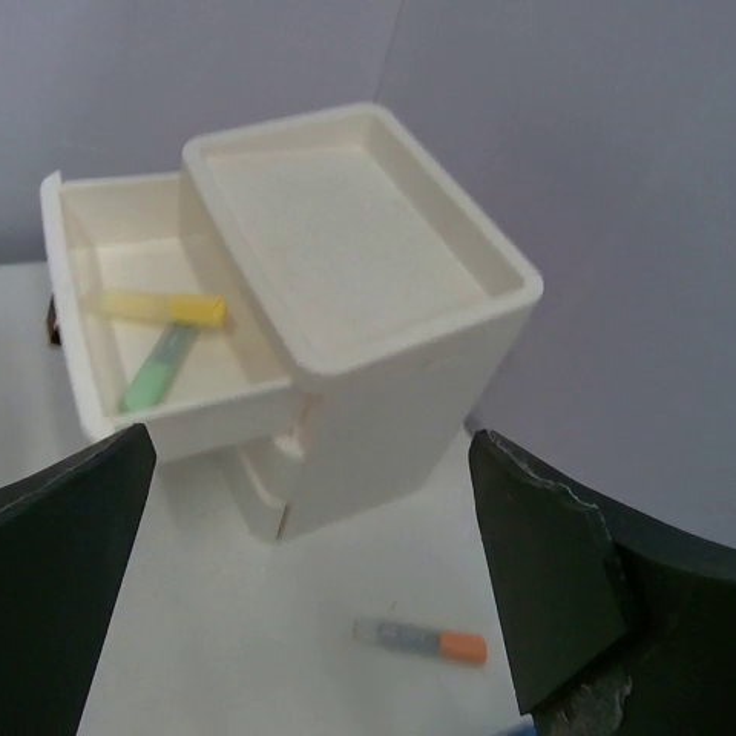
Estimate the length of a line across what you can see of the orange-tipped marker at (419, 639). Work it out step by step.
Real size ≈ 11.7 cm
Opposite edges: (355, 627), (486, 652)
Apparent size = sqrt((486 - 355)^2 + (652 - 627)^2) = 133 px
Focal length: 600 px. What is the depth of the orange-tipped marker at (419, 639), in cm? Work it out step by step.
Depth = focal length * real size / apparent size = 600 * 11.7 / 133 = 52.8 cm
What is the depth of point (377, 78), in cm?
72.3
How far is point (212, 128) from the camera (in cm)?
69.6
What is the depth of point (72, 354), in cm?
37.7
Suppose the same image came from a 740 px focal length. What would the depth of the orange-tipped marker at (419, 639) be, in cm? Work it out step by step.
Depth = focal length * real size / apparent size = 740 * 11.7 / 133 = 65.1 cm
